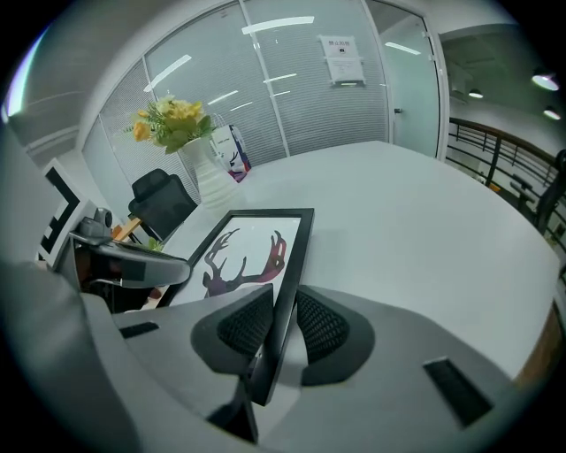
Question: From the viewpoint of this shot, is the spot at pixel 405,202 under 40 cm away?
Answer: Yep.

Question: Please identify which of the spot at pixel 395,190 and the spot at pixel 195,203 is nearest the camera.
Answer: The spot at pixel 395,190.

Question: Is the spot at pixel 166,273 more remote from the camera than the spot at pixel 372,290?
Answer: Nope.

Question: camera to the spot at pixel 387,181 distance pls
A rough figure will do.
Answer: 29 cm.

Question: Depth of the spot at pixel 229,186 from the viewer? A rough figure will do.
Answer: 27 cm.

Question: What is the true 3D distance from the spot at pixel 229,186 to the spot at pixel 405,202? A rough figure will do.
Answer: 37 cm.

